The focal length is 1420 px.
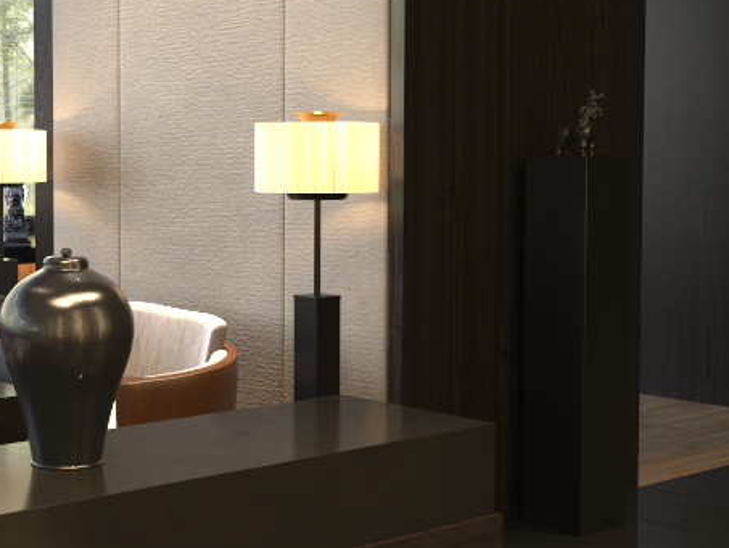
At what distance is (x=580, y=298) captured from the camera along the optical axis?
4634 millimetres

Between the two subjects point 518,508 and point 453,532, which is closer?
point 453,532

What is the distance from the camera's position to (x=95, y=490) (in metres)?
2.97

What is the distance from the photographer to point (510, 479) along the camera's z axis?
192 inches

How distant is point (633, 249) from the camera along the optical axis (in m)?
5.30

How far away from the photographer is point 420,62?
14.6 feet

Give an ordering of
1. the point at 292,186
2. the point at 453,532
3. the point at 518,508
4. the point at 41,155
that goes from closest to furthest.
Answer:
1. the point at 453,532
2. the point at 292,186
3. the point at 518,508
4. the point at 41,155

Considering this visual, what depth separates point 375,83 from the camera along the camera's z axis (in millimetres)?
4511

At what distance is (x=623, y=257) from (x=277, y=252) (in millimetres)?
1138

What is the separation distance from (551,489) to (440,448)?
119 cm

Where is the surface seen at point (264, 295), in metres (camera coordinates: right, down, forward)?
(-0.35, 0.08, 4.94)

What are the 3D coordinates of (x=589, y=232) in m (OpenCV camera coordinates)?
(0.71, -0.13, 4.62)

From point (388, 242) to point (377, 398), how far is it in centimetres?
50

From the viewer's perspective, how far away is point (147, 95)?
5.35 metres

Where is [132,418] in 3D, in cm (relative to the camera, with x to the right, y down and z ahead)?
(-69, 43, 422)

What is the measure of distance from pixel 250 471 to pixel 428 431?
63 cm

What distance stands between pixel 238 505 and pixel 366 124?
1.42 metres

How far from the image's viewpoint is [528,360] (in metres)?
4.79

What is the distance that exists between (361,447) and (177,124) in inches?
83.4

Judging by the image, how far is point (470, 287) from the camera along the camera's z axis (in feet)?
15.3

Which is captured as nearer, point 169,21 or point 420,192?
point 420,192

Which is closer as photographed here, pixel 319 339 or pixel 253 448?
pixel 253 448

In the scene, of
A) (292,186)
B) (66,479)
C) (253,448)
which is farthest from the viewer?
(292,186)
